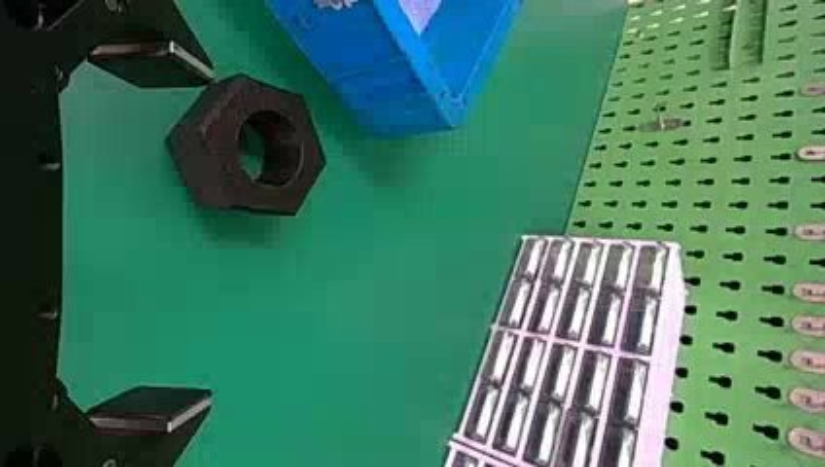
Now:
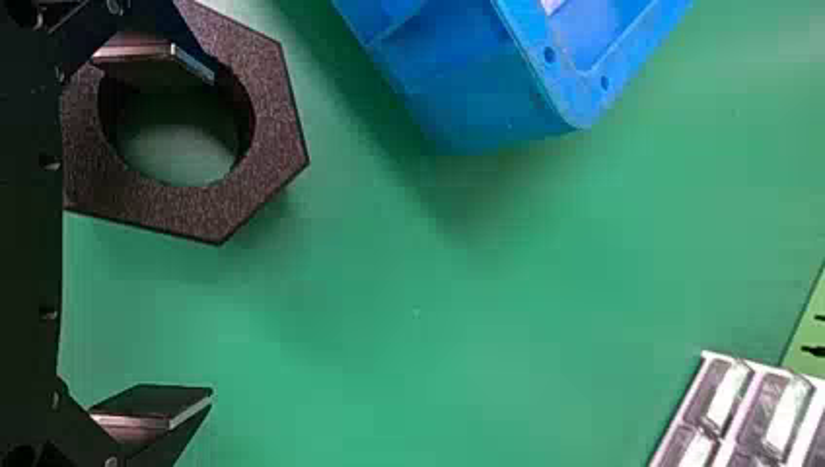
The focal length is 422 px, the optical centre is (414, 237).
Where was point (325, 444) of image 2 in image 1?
[334, 323]
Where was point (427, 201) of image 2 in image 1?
[364, 168]
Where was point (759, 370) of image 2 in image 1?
[550, 239]
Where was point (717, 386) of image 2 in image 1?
[530, 253]
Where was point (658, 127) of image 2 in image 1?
[484, 96]
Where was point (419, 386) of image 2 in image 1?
[376, 281]
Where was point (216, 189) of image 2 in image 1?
[289, 184]
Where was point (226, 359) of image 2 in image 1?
[277, 282]
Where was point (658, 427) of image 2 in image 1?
[502, 285]
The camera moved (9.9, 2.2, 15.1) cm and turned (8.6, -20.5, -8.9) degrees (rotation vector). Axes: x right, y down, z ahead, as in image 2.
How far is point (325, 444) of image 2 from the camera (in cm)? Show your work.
Same point in image 1: (334, 323)
Lens distortion: small
Corrected for the turn = (334, 323) rotated by (-8.6, 20.5, 8.9) degrees = (468, 389)
Parallax in x = 468 - 325 = 143 px
Pixels from centre = 468 - 414 = 54 px
Depth = (focal length * move right - pixels from centre * move ahead) / parallax = (422 * 9.9 - 54 * 15.1) / 143 = (4177.8 - 815.4) / 143 = 3362.4 / 143 = 23.5 cm
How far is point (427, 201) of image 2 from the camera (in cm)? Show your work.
Same point in image 1: (364, 168)
Lens distortion: small
Corrected for the turn = (364, 168) rotated by (-8.6, 20.5, 8.9) degrees = (523, 236)
Parallax in x = 523 - 427 = 96 px
Pixels from centre = 523 - 414 = 109 px
Depth = (focal length * move right - pixels from centre * move ahead) / parallax = (422 * 9.9 - 109 * 15.1) / 96 = (4177.8 - 1645.9) / 96 = 2531.9 / 96 = 26.4 cm
